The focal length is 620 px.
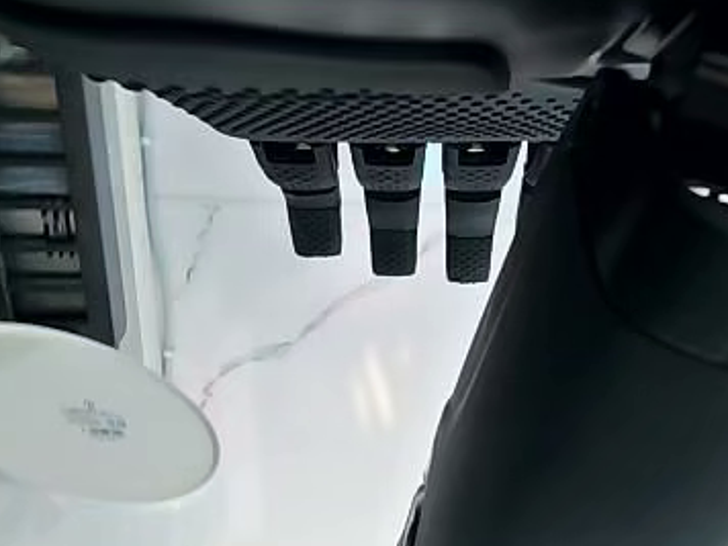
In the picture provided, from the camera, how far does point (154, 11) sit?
63 millimetres

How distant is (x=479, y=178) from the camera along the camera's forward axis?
6.18 inches

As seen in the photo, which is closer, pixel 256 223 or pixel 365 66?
pixel 365 66

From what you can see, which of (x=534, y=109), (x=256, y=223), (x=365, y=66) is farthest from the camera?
(x=256, y=223)

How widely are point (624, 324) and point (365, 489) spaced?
0.719 m

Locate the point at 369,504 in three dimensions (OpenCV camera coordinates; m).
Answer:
(0.007, 0.271, 0.742)

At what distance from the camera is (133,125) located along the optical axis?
1.859 feet

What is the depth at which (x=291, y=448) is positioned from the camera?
0.725m

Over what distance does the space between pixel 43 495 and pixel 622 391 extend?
0.954 ft

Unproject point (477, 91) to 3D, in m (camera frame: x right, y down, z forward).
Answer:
(0.013, -0.021, 0.070)

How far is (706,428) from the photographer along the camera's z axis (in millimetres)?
64

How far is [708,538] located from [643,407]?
22 mm

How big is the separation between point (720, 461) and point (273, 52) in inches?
2.60

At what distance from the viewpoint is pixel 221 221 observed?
2.096 ft

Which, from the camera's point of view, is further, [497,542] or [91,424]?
[91,424]

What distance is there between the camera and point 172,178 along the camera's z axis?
0.619 metres

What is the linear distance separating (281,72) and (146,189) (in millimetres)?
584

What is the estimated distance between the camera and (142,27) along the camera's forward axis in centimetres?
6.6

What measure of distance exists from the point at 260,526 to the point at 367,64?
776 mm

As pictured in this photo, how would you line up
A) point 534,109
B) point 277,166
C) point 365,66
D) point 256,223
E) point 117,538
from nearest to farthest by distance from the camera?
point 365,66 → point 534,109 → point 277,166 → point 117,538 → point 256,223

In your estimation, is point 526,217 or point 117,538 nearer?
point 526,217

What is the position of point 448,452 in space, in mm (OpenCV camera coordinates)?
(12, 26, 89)

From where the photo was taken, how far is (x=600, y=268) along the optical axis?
0.061 metres
